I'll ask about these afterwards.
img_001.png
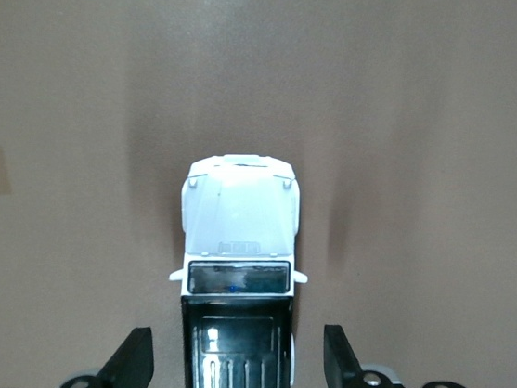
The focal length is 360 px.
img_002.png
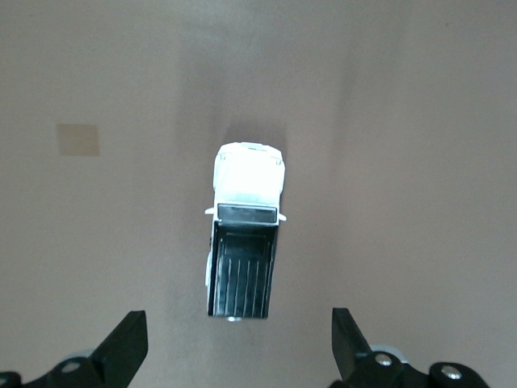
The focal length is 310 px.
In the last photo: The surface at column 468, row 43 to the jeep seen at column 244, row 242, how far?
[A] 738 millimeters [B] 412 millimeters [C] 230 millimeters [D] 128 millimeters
[C]
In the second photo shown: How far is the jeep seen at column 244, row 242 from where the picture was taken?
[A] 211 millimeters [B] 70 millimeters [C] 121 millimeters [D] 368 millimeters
[A]
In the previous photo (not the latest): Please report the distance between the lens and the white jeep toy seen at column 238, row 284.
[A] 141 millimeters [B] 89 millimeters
[A]
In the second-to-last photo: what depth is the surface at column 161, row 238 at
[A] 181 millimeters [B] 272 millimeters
[A]
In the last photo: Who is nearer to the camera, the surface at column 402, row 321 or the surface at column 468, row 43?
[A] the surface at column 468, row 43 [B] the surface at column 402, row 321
[A]
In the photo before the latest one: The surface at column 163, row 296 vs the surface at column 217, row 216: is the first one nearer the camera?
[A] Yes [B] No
[B]
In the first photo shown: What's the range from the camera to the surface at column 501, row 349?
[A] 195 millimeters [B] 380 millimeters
[A]
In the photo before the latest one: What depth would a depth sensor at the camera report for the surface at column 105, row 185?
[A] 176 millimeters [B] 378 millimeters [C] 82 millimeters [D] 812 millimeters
[A]
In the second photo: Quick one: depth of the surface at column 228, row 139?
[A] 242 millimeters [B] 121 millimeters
[A]
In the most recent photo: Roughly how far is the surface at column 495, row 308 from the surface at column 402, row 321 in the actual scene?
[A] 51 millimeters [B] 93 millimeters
[B]
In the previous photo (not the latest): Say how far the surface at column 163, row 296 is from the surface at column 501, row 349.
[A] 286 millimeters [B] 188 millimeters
[B]
